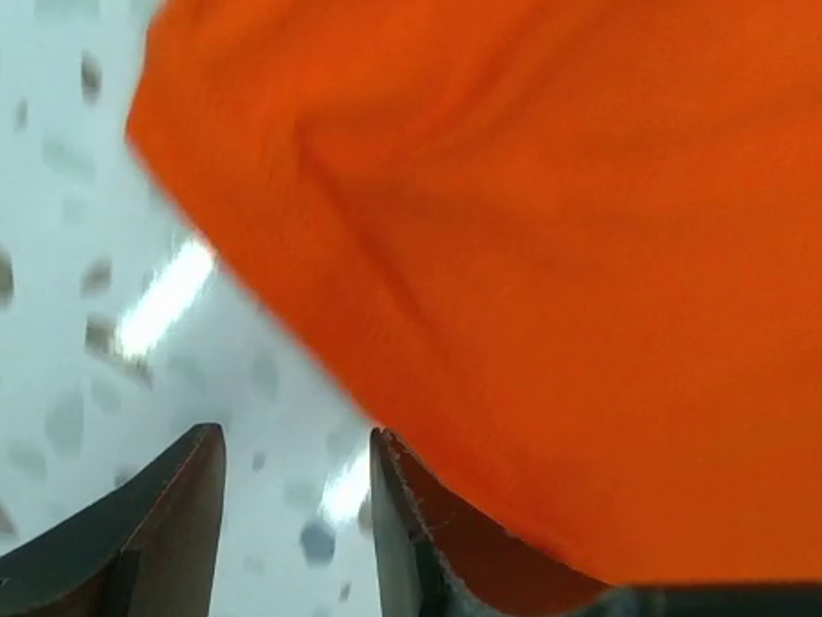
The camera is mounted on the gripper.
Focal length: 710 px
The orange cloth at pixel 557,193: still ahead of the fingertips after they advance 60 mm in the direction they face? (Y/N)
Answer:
Y
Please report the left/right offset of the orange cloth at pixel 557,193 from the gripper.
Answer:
2.9 in to the right, roughly.
